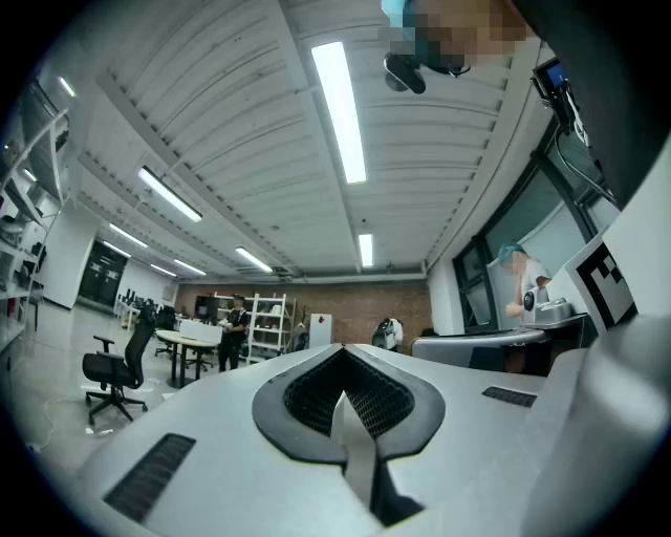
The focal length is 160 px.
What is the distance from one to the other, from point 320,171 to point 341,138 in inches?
26.96

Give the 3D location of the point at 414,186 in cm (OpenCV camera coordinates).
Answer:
(96.6, -104.7, 180.9)

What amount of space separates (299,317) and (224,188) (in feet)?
11.770

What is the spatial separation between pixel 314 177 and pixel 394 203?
1.179 meters

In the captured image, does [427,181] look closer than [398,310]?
Yes

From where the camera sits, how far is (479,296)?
232.3 centimetres

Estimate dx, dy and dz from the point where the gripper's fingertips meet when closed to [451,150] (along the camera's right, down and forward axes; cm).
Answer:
(119.0, -131.0, 115.4)

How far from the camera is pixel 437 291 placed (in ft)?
10.907

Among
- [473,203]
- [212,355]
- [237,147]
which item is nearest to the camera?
[237,147]

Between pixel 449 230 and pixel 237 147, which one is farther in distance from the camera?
pixel 449 230

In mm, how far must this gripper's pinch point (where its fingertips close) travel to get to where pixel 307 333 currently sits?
2377

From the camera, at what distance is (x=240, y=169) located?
1.595 m

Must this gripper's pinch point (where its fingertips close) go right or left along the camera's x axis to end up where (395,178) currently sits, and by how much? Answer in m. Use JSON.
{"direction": "right", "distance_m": 0.676}

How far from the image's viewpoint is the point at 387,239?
3023mm

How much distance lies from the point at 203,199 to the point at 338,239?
2379mm

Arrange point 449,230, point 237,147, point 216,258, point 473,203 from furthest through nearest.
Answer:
point 216,258 → point 449,230 → point 473,203 → point 237,147

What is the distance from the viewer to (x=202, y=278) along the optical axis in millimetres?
5369

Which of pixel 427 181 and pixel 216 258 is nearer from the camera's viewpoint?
pixel 427 181

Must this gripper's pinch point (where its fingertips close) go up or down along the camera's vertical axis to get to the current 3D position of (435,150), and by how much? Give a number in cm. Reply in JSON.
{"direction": "up", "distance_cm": 129.6}

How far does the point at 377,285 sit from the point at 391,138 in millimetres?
3515

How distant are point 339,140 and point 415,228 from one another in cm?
207.9

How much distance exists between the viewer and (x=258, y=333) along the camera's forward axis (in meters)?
4.082

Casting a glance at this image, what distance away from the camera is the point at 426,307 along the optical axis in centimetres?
378.1

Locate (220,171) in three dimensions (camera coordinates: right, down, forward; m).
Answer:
(-1.528, -1.231, 1.571)

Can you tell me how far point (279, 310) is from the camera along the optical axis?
390.2 centimetres

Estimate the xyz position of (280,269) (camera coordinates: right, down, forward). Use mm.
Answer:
(-1764, 56, 4551)

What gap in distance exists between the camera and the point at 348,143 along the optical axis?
109.3cm
